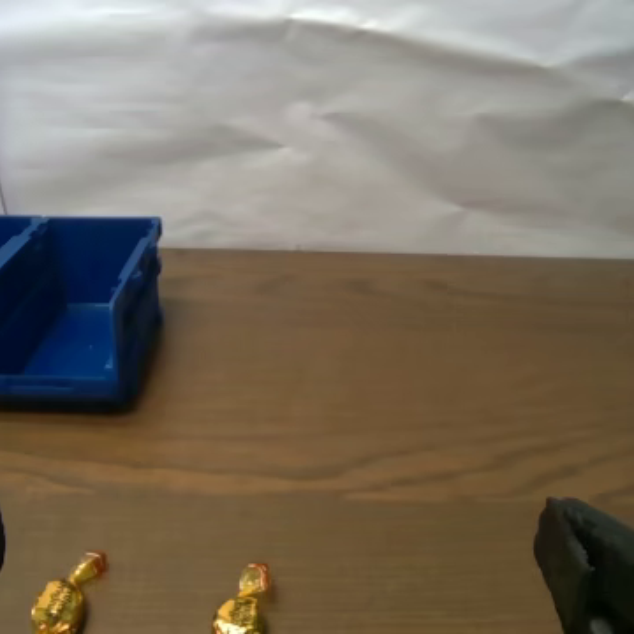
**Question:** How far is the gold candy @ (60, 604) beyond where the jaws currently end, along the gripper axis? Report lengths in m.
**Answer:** 0.090 m from the fingertips.

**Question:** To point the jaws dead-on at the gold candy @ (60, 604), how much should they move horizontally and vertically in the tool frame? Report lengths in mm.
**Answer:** The gripper should go 97 mm to the left and 158 mm down.

